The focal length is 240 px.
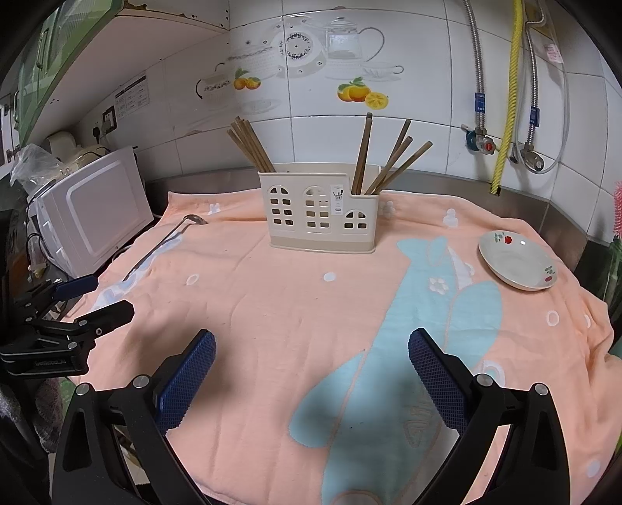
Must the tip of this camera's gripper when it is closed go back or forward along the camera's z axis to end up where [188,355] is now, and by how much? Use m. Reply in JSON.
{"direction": "back", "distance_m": 0.049}

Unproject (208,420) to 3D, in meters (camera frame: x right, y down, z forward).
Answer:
(-0.106, 0.163, 0.193)

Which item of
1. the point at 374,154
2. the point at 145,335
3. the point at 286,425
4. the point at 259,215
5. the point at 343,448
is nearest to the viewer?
the point at 343,448

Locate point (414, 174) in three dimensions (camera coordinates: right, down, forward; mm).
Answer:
(208, -180, 425)

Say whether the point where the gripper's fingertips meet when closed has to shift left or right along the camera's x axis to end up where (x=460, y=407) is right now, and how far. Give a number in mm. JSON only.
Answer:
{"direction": "right", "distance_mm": 47}

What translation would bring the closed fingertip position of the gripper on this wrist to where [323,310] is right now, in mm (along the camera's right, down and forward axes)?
(16, 25, 183)

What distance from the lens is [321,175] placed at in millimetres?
334

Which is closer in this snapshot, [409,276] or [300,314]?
[300,314]

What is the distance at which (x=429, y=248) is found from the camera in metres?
0.413

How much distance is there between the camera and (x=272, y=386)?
22.9 cm

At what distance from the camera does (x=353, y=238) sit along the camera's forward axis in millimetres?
396

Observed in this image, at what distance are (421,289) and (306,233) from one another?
0.685 ft

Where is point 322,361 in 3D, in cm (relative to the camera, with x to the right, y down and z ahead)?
(1.4, 10.8, 25.2)

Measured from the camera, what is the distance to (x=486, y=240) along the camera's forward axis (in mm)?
377

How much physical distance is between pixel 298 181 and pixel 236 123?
0.436 ft

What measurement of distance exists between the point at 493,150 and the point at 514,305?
0.894ft

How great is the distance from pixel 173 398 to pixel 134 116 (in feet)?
2.580

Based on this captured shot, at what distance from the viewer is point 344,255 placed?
41.0 cm

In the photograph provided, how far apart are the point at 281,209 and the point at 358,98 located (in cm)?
27.1

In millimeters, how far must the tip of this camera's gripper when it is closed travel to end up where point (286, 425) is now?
138

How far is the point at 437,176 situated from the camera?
415 mm

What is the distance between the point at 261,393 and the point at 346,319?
0.460ft

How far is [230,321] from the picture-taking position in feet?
0.997

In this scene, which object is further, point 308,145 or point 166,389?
point 308,145

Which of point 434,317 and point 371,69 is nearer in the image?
point 434,317

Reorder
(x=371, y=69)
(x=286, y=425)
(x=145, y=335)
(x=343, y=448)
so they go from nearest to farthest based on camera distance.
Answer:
(x=343, y=448)
(x=286, y=425)
(x=145, y=335)
(x=371, y=69)

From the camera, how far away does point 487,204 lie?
0.403 m
